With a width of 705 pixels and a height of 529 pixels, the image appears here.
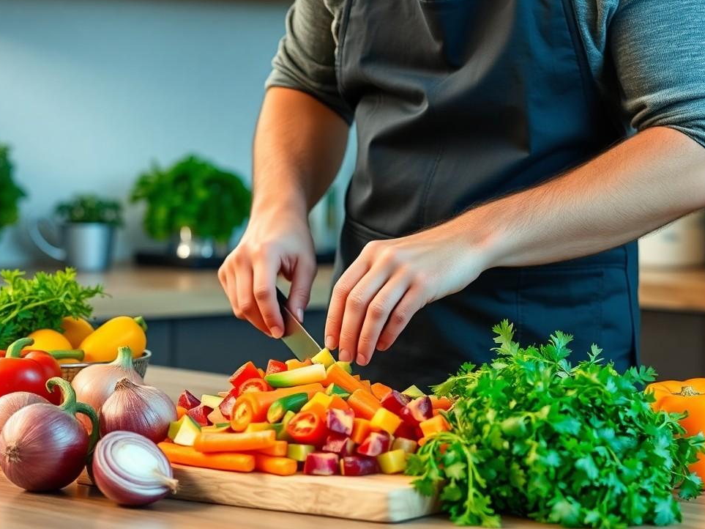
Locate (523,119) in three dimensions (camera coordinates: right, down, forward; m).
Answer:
(0.21, -0.18, 1.61)

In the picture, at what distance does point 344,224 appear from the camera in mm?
1887

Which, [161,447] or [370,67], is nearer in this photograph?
[161,447]

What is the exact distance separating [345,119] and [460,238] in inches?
27.3

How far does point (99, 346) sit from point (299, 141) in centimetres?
54

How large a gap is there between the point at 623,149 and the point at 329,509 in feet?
1.85

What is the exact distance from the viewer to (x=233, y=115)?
3.61m

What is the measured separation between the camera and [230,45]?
141 inches

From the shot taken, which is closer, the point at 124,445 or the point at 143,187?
the point at 124,445

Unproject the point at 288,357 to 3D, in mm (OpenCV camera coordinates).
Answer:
(-139, 201, 2868)

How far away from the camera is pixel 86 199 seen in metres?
3.23

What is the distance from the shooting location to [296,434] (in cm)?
112

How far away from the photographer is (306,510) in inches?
42.8

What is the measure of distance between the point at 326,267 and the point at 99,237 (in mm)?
579

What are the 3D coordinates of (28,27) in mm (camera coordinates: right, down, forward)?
(-788, -576, 3232)

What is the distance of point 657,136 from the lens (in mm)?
1405

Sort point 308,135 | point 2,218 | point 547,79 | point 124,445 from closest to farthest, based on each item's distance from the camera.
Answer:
point 124,445, point 547,79, point 308,135, point 2,218

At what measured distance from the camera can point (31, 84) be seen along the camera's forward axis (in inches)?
128

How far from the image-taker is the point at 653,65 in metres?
1.45

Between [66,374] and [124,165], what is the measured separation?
6.76ft

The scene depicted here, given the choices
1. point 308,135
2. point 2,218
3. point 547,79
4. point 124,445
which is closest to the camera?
point 124,445

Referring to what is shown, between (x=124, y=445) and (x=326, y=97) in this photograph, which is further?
(x=326, y=97)

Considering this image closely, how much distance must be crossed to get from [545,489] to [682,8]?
0.66 m
